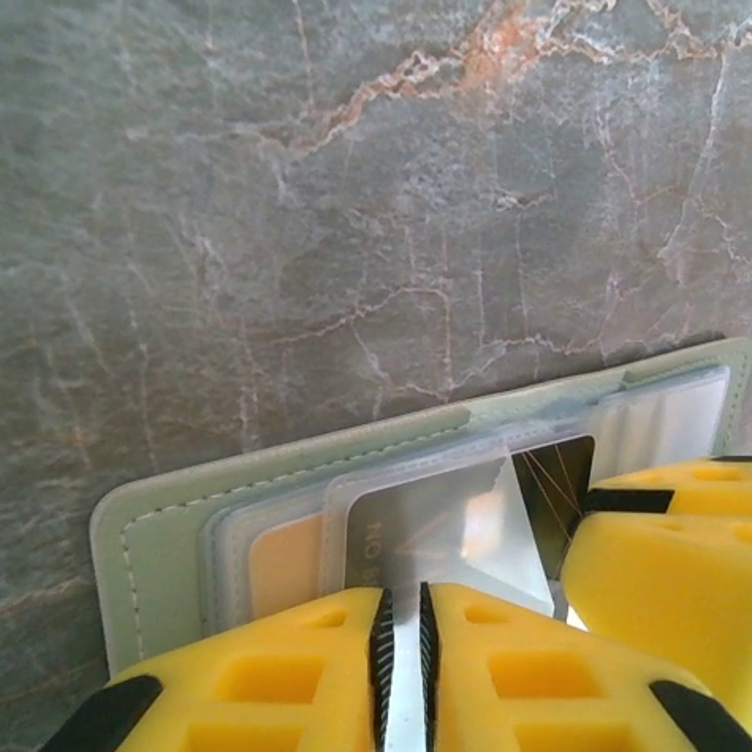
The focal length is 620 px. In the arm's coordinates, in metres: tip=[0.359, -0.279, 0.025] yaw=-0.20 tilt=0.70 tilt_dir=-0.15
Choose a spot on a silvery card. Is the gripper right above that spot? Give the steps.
Silvery card: pixel (434, 513)
Where the gripper would land: (373, 586)
Gap right in the picture ~ 0.013 m
Gap up in the picture ~ 0.008 m
Picture right, in the arm's axes = (cos(yaw), sin(yaw)) = (cos(-0.20), sin(-0.20)) = (0.980, -0.199)
Picture up, in the arm's axes = (-sin(yaw), cos(yaw)) = (0.199, 0.980)
Move = gap right * picture right + gap up * picture up = 0.013 * (0.980, -0.199) + 0.008 * (0.199, 0.980) = (0.014, 0.005) m
New position = tip + move = (0.359, -0.279) + (0.014, 0.005) = (0.373, -0.274) m
Distance to move = sqrt(0.014**2 + 0.005**2) = 0.015 m
Lined up (within 0.02 m)? 0.015 < 0.02, so yes
